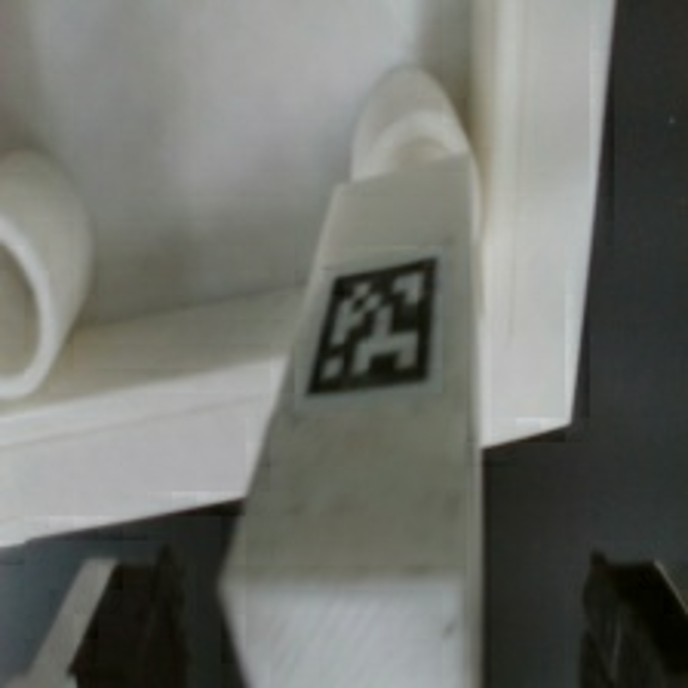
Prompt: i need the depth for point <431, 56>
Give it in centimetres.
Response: 14.2 centimetres from the camera.

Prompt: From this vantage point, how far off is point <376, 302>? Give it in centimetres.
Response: 8.9 centimetres from the camera.

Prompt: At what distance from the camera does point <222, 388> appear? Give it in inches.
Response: It's about 5.7 inches away.

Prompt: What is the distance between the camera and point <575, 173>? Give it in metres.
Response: That's 0.127 metres.

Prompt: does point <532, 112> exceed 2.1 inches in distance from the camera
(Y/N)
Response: Y

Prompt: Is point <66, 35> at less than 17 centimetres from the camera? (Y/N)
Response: Y

